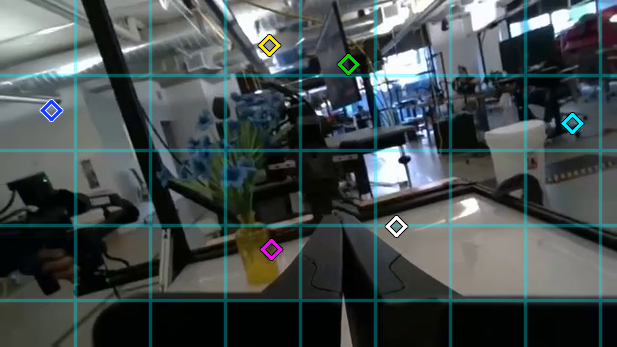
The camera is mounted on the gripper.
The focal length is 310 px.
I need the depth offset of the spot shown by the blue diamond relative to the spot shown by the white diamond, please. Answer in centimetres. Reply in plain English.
The depth of the spot shown by the blue diamond exceeds that of the spot shown by the white diamond by 393 cm.
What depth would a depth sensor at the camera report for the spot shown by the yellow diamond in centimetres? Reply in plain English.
The distance from the camera to the spot shown by the yellow diamond is 539 cm.
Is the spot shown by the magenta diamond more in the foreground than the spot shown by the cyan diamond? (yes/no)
Yes.
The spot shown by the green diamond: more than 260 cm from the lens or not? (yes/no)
No.
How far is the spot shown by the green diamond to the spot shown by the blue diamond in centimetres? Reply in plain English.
The distance from the spot shown by the green diamond to the spot shown by the blue diamond is 529 cm.
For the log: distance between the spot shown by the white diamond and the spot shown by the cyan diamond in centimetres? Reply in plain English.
The spot shown by the white diamond and the spot shown by the cyan diamond sit about 499 cm from each other.
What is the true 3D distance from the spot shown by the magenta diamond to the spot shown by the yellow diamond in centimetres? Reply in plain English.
distance from the spot shown by the magenta diamond to the spot shown by the yellow diamond is roughly 539 cm
